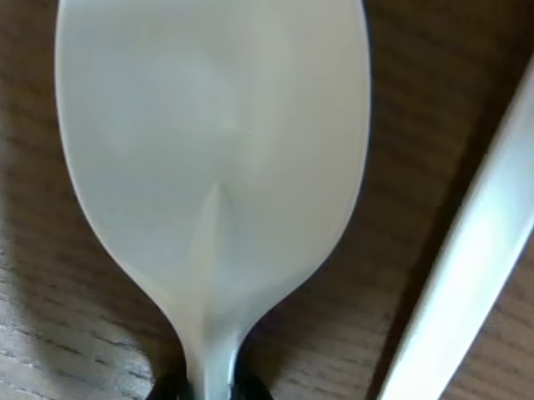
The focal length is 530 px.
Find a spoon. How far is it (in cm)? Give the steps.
Pixel: (212, 82)
Endpoints: (85, 213), (349, 213)
Size in the image = 349 - 85 = 264 px
Actual size ≈ 4.0 cm
Distance = focal length · actual size / size in the image = 530 · 4.0 / 264 = 8.0 cm
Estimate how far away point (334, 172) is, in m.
0.078
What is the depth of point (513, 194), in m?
0.080
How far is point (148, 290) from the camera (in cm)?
8.6
